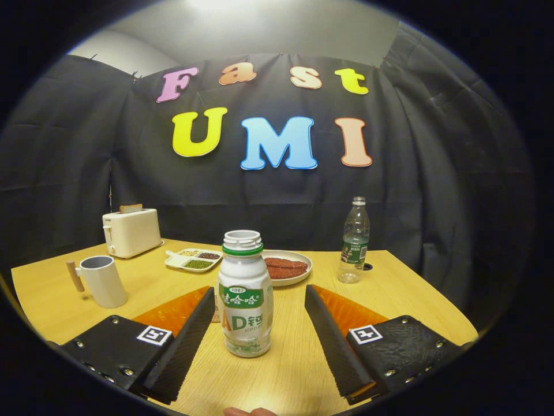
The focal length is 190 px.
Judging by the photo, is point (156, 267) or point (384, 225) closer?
point (156, 267)

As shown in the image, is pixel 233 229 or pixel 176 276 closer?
pixel 176 276

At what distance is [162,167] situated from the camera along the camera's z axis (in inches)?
36.23

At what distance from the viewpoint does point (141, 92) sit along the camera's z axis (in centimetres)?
93.7

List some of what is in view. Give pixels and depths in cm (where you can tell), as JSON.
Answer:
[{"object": "clear plastic water bottle", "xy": [354, 241]}, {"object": "white divided tray", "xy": [193, 259], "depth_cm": 49.7}, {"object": "cream toaster", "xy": [131, 231], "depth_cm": 48.5}, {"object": "cup", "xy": [103, 281]}, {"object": "table", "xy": [408, 308], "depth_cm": 24.3}, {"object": "plate", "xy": [289, 267], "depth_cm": 47.0}]

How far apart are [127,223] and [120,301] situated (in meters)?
0.341

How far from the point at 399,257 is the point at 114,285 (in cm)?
101.3

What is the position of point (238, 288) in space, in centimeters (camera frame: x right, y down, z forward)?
(-3.3, 8.1, 15.1)

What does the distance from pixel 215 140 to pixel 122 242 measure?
0.704 metres

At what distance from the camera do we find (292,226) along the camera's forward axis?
0.853m

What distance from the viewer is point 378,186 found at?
80.1cm

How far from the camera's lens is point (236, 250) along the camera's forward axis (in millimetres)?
158

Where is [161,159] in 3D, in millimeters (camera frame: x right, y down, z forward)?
(-660, -332, 922)

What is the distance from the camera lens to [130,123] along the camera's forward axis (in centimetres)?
95.2

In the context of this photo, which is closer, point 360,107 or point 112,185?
point 360,107

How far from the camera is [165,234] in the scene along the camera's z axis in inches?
36.00

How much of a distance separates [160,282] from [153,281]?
21 mm

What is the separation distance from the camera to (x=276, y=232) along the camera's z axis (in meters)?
0.860
